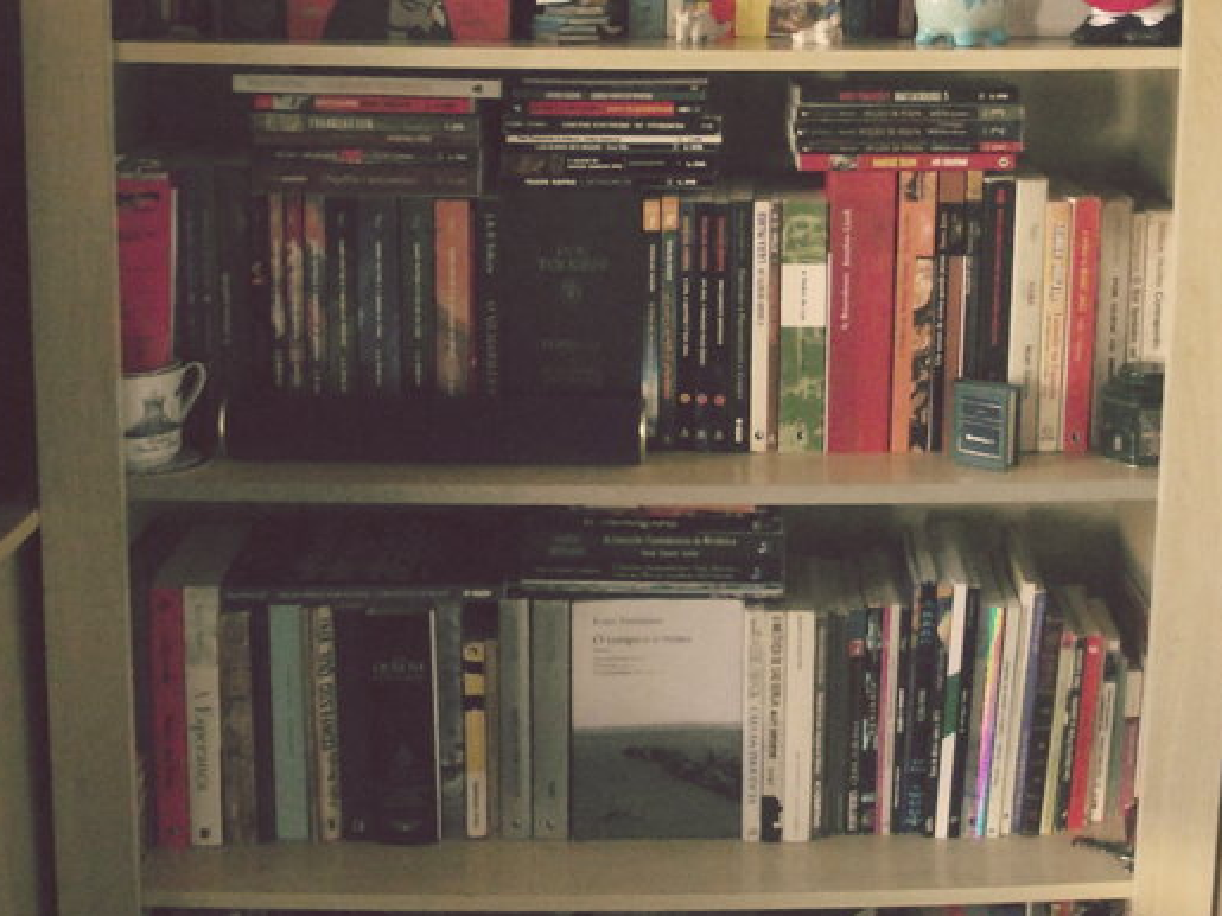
* **physical length of the hardcover book at pixel (658, 717):** 0.20 m
* **the hardcover book at pixel (658, 717) measured width:** 0.14 m
* **the hardcover book at pixel (658, 717) camera depth:** 1.79 m
